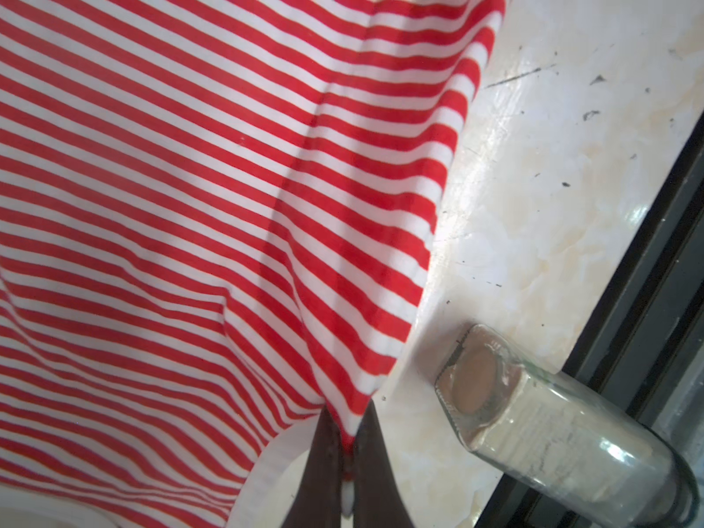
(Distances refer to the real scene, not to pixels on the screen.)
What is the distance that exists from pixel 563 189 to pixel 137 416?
23.4 cm

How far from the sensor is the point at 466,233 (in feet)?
0.478

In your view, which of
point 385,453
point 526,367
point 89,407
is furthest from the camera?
point 89,407

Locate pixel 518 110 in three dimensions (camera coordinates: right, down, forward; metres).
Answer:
(0.076, -0.066, 0.137)

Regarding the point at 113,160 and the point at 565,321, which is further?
the point at 565,321

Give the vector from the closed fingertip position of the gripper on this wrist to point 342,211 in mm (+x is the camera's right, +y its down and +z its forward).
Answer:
(1, -69, 25)

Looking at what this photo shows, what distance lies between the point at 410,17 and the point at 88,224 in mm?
163

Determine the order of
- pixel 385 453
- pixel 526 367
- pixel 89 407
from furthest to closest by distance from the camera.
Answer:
pixel 89 407, pixel 526 367, pixel 385 453

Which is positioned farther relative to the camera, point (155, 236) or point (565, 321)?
point (565, 321)

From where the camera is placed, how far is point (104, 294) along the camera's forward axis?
13.3 centimetres

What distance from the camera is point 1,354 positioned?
13.5 centimetres

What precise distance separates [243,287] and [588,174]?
17.2cm

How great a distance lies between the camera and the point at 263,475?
14.9 centimetres

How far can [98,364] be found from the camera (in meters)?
0.137

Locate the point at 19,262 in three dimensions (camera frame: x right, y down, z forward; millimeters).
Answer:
(-149, 0, 126)

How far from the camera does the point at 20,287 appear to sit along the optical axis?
0.128m

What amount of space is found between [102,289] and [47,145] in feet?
0.202

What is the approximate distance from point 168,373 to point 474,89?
0.589 feet

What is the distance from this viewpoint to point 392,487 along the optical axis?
0.063m

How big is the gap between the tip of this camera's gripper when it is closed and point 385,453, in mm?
27

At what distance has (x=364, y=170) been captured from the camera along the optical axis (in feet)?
0.398

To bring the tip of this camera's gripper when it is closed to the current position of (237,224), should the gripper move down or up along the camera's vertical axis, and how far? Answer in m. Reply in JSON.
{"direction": "up", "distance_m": 0.065}

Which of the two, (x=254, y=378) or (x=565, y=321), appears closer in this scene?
(x=254, y=378)

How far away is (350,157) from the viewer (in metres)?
0.124

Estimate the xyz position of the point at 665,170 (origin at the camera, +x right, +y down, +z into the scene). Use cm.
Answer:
(15.4, -4.3, 15.0)

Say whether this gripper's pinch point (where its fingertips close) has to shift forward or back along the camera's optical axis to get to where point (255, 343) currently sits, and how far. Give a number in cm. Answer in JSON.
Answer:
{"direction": "forward", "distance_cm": 4.0}

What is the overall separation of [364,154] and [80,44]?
0.405 feet
